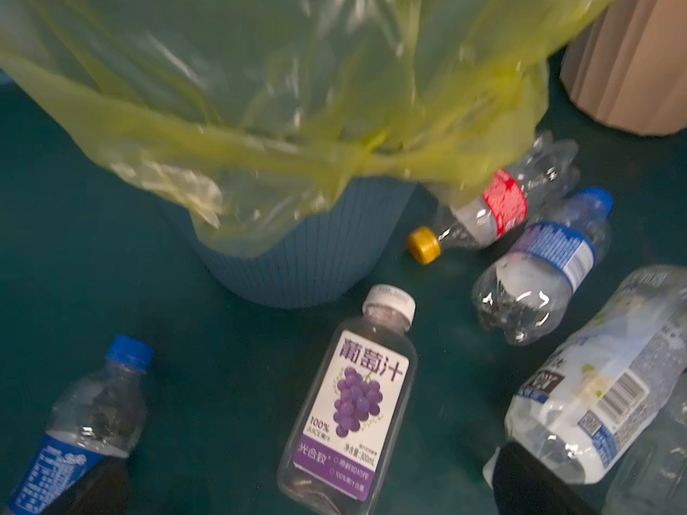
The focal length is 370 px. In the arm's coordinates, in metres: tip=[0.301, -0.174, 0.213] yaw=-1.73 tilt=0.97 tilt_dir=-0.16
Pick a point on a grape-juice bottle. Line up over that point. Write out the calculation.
Grape-juice bottle: pixel (347, 408)
Going straight down, the gripper lands at: (301, 476)
Error right in the picture ≈ 0.032 m
Error up in the picture ≈ 0.038 m
Picture right, in the arm's axes = (cos(yaw), sin(yaw)) = (cos(-1.73), sin(-1.73)) = (-0.159, -0.987)
Picture up, in the arm's axes = (-sin(yaw), cos(yaw)) = (0.987, -0.159)
Move = error right × picture right + error up × picture up = 0.032 × (-0.159, -0.987) + 0.038 × (0.987, -0.159) = (0.032, -0.038) m
Goal = tip + move = (0.301, -0.174) + (0.032, -0.038) = (0.333, -0.212) m
Length of the move = √(0.032² + (-0.038)²) = 0.050 m
Already lined up (within 0.02 m)? 0.050 ≥ 0.02, so no
